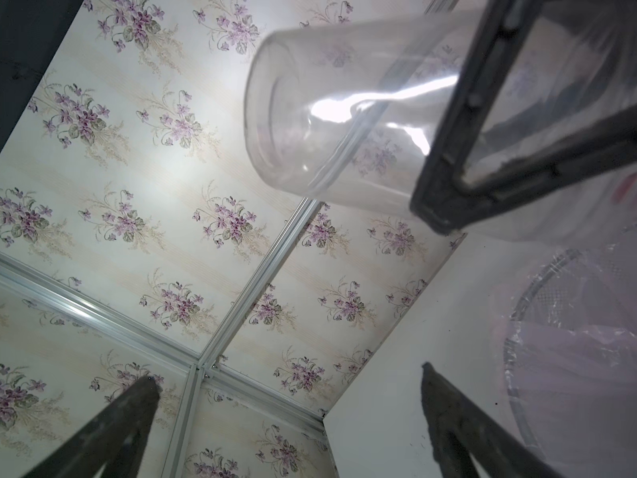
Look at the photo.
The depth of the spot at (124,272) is 567 millimeters.
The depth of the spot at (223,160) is 575 millimeters.
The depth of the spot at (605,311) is 268 millimeters.
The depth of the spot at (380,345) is 787 millimeters.
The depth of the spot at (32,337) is 447 millimeters.
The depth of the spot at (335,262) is 700 millimeters.
